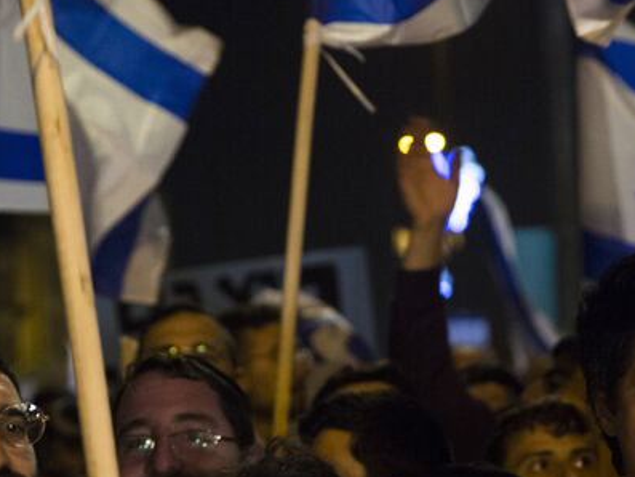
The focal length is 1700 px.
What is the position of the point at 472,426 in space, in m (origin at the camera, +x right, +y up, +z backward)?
(0.46, -0.56, -5.09)

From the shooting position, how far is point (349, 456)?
4.39 meters

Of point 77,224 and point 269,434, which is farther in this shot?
point 269,434

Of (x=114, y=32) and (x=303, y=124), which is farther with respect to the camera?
(x=114, y=32)

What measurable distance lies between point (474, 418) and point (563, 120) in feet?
23.1

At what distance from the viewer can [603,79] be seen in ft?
24.4

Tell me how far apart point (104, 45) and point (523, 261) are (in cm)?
681

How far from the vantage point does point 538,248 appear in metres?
13.1

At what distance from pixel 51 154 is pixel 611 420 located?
3.70 ft

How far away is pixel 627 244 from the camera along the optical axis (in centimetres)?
723

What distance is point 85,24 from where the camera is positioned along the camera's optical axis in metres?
6.80

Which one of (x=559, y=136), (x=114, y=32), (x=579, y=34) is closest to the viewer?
(x=579, y=34)

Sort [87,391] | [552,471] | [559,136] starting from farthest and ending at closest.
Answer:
[559,136], [552,471], [87,391]

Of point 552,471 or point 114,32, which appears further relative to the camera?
point 114,32

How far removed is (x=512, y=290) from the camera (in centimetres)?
896

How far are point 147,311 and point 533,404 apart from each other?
5.07 meters

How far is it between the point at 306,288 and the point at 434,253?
15.6 feet

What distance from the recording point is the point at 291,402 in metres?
6.81

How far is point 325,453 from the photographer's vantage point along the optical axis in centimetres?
445

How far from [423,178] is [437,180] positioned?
0.14 feet

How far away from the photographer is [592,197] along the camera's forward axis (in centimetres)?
747

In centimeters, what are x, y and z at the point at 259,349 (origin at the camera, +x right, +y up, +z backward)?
(-22, -43, -660)

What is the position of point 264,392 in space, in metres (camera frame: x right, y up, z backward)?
(-0.20, -0.59, -6.46)
